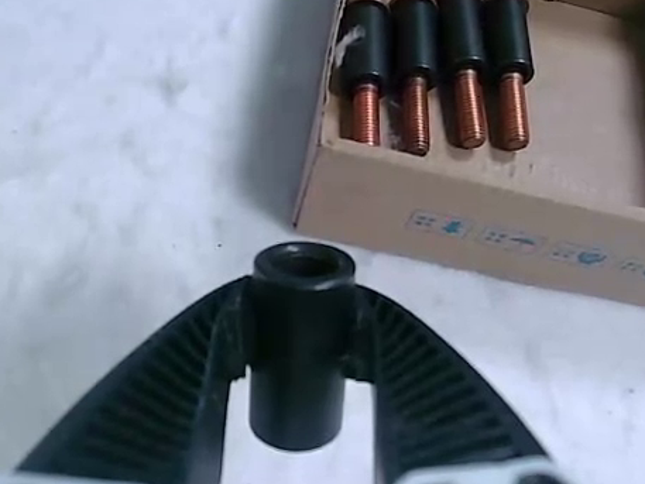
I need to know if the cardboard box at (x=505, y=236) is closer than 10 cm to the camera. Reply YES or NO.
NO
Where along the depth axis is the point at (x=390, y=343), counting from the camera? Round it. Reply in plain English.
The range from the camera to the point at (x=390, y=343) is 11 cm.
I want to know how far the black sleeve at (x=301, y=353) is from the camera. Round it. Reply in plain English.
The distance between the lens and the black sleeve at (x=301, y=353) is 12 cm.
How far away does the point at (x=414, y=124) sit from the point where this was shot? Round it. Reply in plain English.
The distance from the camera to the point at (x=414, y=124) is 23 cm.
